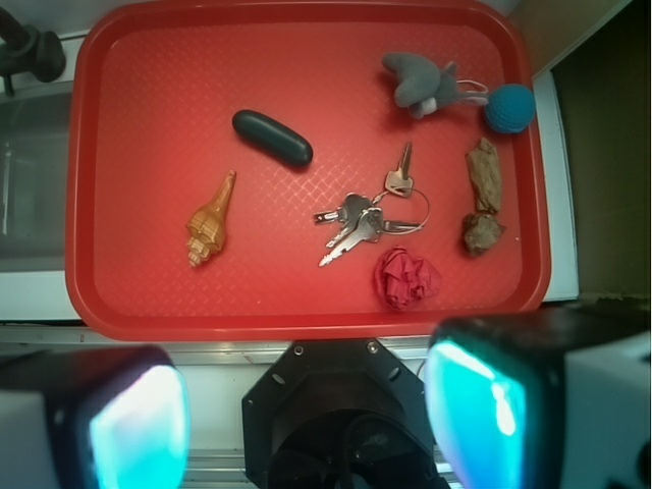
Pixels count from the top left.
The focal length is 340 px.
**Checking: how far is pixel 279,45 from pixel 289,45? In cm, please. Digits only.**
0.9

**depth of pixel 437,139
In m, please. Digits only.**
0.298

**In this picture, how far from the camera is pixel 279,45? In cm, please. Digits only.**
30.1

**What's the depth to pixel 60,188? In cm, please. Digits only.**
29.6

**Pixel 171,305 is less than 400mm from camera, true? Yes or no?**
Yes

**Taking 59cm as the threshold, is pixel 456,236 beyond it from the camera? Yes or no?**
No

